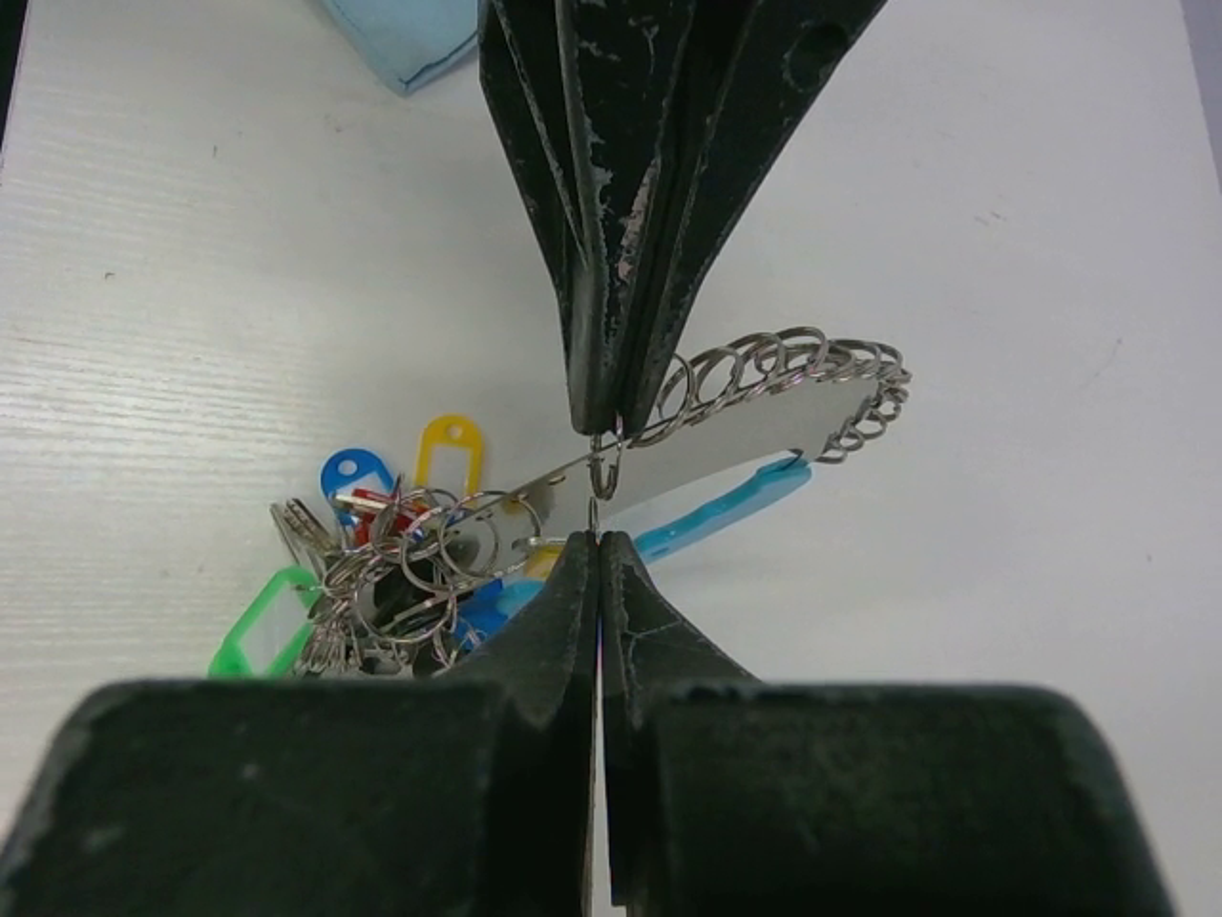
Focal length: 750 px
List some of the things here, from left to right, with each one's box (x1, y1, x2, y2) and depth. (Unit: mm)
- green plastic key tag: [208, 567, 321, 678], 221 mm
- metal key: [271, 499, 346, 577], 243 mm
- blue plastic key tag: [321, 449, 395, 525], 255 mm
- light blue cloth: [323, 0, 479, 96], 293 mm
- yellow plastic key tag: [414, 415, 483, 497], 273 mm

